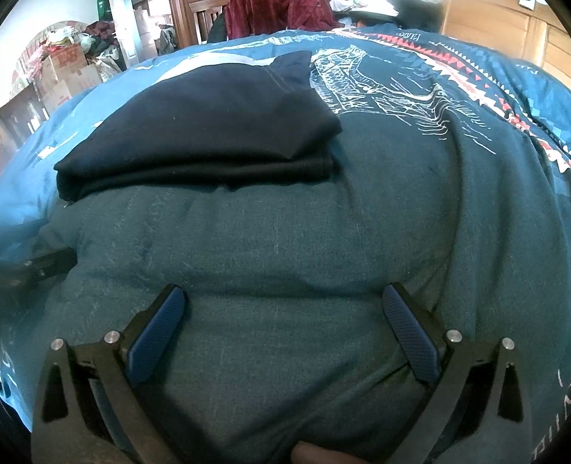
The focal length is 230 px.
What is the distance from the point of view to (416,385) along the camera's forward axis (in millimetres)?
64

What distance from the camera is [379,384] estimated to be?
0.068 metres

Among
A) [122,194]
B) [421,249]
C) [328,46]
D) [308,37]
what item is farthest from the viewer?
[308,37]

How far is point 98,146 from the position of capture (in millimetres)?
132

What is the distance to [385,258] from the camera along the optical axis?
10.0 cm

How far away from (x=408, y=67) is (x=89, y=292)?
0.482 metres

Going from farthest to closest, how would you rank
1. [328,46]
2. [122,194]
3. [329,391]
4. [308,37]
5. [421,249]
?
[308,37] → [328,46] → [122,194] → [421,249] → [329,391]

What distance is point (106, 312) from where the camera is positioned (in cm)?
8.3

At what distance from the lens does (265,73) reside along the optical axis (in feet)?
0.689

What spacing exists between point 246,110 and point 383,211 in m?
0.124

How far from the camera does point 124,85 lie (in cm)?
43.2

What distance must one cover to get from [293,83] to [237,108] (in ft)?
0.245

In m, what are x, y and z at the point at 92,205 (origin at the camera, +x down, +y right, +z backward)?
(-0.019, -0.148, -0.130)

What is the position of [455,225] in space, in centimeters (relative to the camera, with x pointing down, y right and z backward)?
(-0.3, 9.1, -9.9)

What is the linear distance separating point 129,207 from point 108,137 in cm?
7.9

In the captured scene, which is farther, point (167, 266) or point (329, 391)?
point (167, 266)

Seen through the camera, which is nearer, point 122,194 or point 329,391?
point 329,391

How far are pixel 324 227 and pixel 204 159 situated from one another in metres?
0.081

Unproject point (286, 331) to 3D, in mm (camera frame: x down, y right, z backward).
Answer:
(39, 0, -84)

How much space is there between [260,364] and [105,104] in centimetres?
58.7

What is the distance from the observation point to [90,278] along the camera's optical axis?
95 mm

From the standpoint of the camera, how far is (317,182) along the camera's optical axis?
0.131 m

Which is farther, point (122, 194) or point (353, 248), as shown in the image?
point (122, 194)
